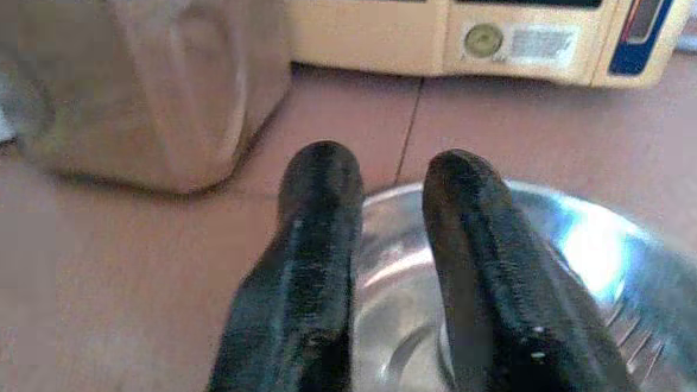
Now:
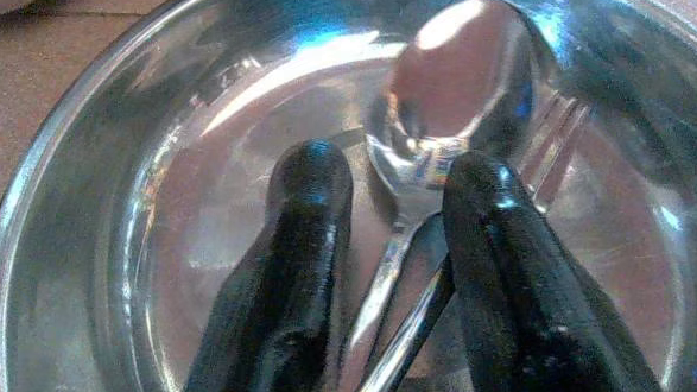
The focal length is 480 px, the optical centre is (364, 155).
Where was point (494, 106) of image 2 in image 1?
hidden
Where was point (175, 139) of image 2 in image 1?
hidden
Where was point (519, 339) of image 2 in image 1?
on the gripper
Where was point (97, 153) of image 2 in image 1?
hidden
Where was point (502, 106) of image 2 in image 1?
hidden
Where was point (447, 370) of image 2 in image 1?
out of view
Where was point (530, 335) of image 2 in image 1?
on the gripper
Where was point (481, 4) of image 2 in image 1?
hidden
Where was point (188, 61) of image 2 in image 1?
hidden
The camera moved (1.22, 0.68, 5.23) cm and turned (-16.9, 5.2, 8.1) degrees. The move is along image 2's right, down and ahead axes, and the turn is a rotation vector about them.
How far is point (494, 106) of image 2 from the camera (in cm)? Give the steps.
Match in image 1: hidden, so can't triangulate
Estimated depth ≈ 12.4 cm
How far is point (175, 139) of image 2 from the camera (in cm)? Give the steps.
Match in image 1: hidden, so can't triangulate
Estimated depth ≈ 13.7 cm
